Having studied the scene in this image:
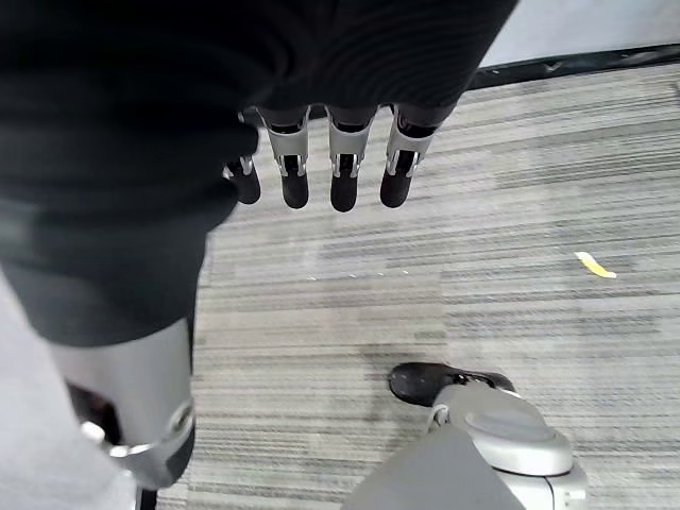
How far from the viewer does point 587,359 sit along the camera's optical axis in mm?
519

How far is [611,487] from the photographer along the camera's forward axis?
0.472 meters

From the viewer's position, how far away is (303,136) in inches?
6.06

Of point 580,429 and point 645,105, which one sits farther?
point 645,105

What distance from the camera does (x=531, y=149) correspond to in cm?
63.1

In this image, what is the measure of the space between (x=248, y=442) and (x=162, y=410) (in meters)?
0.628

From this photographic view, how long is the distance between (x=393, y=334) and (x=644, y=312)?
15.14 inches

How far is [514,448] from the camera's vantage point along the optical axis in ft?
0.804

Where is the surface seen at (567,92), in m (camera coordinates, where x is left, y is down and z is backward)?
(-0.471, -0.344, -0.645)

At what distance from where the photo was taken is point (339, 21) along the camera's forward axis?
6.1 cm

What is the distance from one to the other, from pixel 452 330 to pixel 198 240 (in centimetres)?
57.6

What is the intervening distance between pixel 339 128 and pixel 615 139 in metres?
0.714

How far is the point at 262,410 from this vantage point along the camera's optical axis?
62.4 centimetres

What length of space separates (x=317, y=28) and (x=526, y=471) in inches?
11.54

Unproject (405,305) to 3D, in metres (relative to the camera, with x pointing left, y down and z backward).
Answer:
(-0.148, 0.061, -0.606)

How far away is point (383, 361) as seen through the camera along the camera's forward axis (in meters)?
0.591

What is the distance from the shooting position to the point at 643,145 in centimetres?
58.7

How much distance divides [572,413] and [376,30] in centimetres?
62.8

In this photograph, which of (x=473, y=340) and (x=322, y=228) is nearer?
(x=473, y=340)

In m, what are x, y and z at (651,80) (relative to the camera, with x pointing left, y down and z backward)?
(-0.613, -0.357, -0.613)

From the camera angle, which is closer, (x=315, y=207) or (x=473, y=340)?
(x=473, y=340)
